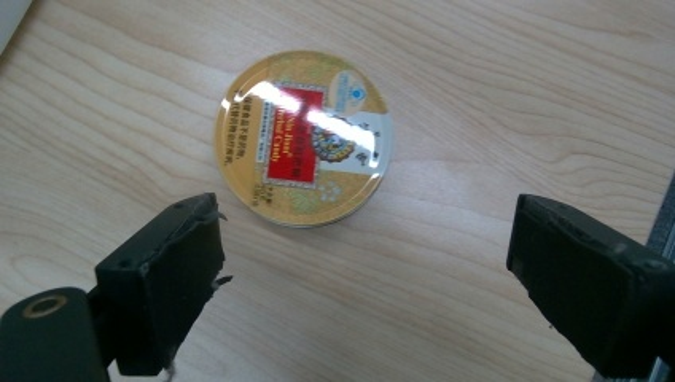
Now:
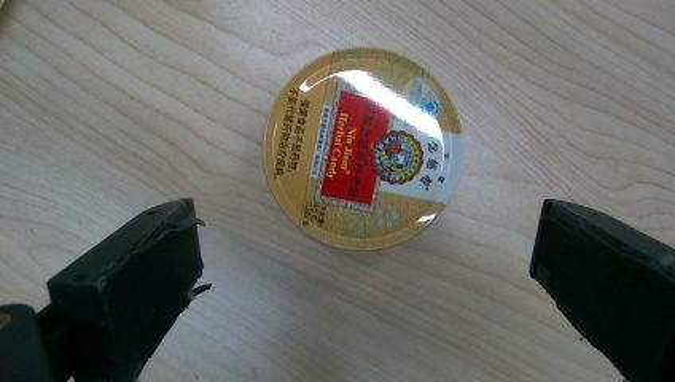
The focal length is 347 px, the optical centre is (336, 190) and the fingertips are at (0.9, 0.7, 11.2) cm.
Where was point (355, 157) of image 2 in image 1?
[295, 141]
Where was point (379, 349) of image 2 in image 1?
[347, 337]
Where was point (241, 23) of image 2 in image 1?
[200, 50]
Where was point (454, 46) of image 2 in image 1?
[383, 51]
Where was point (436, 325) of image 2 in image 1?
[401, 307]
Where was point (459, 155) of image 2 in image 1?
[388, 132]
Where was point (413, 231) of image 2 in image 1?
[355, 203]
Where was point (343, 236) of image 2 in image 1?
[290, 213]
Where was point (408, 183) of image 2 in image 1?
[345, 161]
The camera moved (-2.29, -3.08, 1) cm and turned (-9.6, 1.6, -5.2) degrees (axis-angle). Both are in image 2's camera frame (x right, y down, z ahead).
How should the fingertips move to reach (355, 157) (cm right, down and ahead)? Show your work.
Match in image 1: (295, 141)
Lens distortion: small
Without the rotation = (295, 141) rotated by (9.6, -1.6, 5.2) degrees = (291, 75)
Disparity in y = 75 − 157 = -82 px
Pixels from centre = 75 − 190 = -115 px
Depth = (focal length × move down − pixels from centre × move ahead) ÷ disparity = (347 × (-3.08) − (-115) × 1) ÷ (-82) = (-1068.76 − (-115)) ÷ (-82) = -953.76 ÷ (-82) = 11.6 cm
Right of the camera = (x − centre x) × depth ÷ focal length = (355 − 336) × 11.6 ÷ 347 = 0.6 cm
Down from the camera = (y − centre y) × depth ÷ focal length = (157 − 190) × 11.6 ÷ 347 = -1.1 cm
Offset = (right, down, depth) − fingertips = (0.6, -1.1, 11.6) − (0.9, 0.7, 11.2) = (-0.3, -1.8, 0.4) cm
Between the fingers? maybe
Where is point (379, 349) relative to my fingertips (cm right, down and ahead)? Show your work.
Match in image 1: (347, 337)
Lens distortion: small
Without the rotation = (347, 337) rotated by (9.6, -1.6, 5.2) degrees = (327, 272)
Disparity in y = 272 − 349 = -77 px
Pixels from centre = 272 − 190 = 82 px
Depth = (focal length × move down − pixels from centre × move ahead) ÷ disparity = (347 × (-3.08) − 82 × 1) ÷ (-77) = (-1068.76 − 82) ÷ (-77) = -1150.76 ÷ (-77) = 14.9 cm
Right of the camera = (x − centre x) × depth ÷ focal length = (379 − 336) × 14.9 ÷ 347 = 1.8 cm
Down from the camera = (y − centre y) × depth ÷ focal length = (349 − 190) × 14.9 ÷ 347 = 6.8 cm
Offset = (right, down, depth) − fingertips = (1.8, 6.8, 14.9) − (0.9, 0.7, 11.2) = (0.9, 6.1, 3.7) cm
Between the fingers? no
